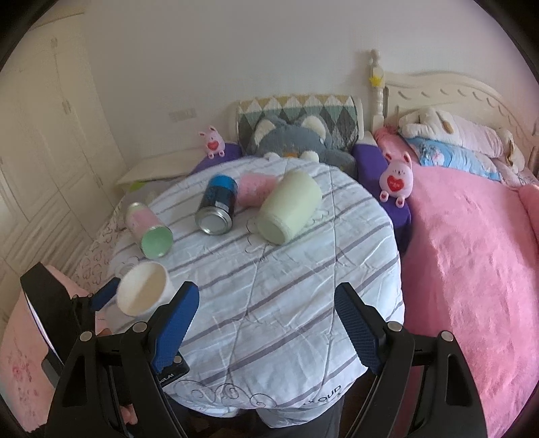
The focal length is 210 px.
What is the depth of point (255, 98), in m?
1.05
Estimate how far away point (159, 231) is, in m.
0.32
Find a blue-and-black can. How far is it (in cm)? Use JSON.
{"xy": [214, 215], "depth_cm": 32.5}
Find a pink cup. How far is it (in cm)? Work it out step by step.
Position in the image: (255, 187)
Edges: (255, 206), (259, 173)
Span in pixels = sqrt((259 - 255)^2 + (206 - 173)^2) = 33 px
True span: about 6.2 cm
Distance from the camera = focal length * true span / span in pixels = 210 * 6.2 / 33 = 39.5 cm
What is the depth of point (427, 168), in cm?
66.6
